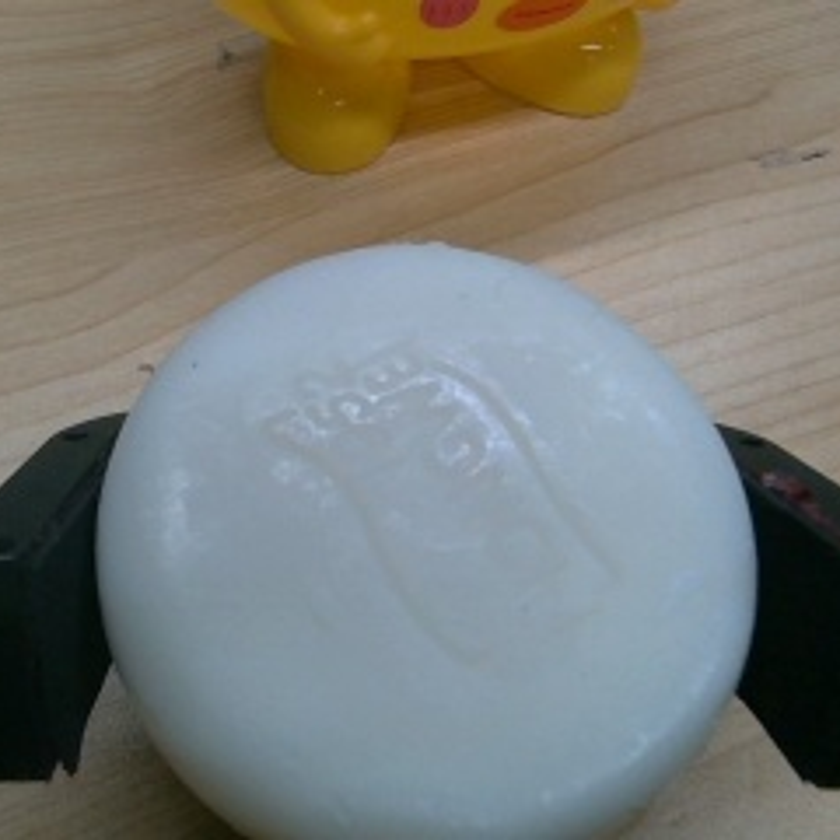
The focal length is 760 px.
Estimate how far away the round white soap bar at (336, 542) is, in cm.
7.1
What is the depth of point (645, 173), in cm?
16.6
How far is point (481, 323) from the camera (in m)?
0.074
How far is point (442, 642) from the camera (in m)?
0.065
